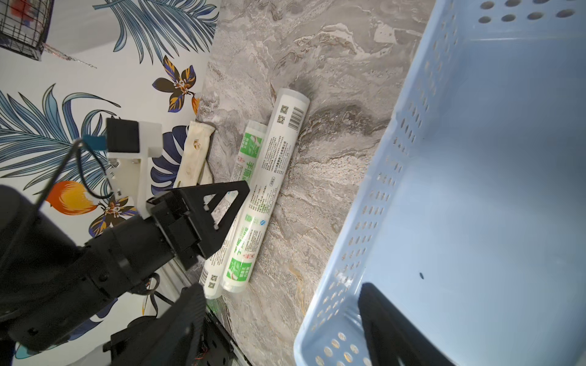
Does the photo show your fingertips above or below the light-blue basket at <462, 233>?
In the photo, the fingertips are below the light-blue basket at <462, 233>.
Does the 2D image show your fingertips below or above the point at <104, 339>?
The fingertips appear above the point at <104, 339> in the 2D image.
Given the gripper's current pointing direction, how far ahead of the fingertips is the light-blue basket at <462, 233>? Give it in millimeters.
I'd say 85 millimeters.
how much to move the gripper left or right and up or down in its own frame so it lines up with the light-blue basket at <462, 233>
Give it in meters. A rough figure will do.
Move 0.16 meters to the right and 0.04 meters down.
